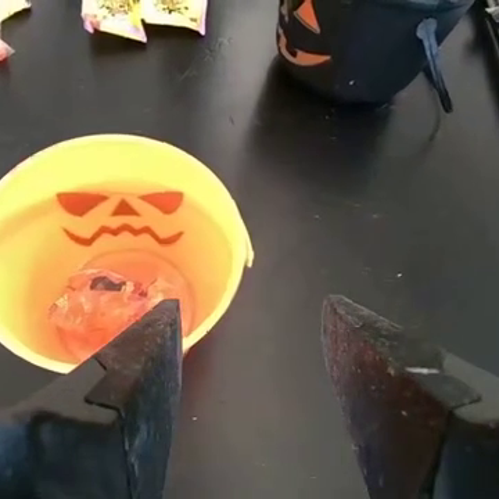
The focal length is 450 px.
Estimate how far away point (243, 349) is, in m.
0.34
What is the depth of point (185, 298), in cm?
33.8
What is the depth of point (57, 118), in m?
0.43
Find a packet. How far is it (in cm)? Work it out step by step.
Pixel: (117, 25)
Edge pixels: (83, 21), (142, 21)
Apparent size = 142 - 83 = 59 px
Real size ≈ 6.1 cm
Depth = focal length × real size / apparent size = 450 × 6.1 / 59 = 46.5 cm
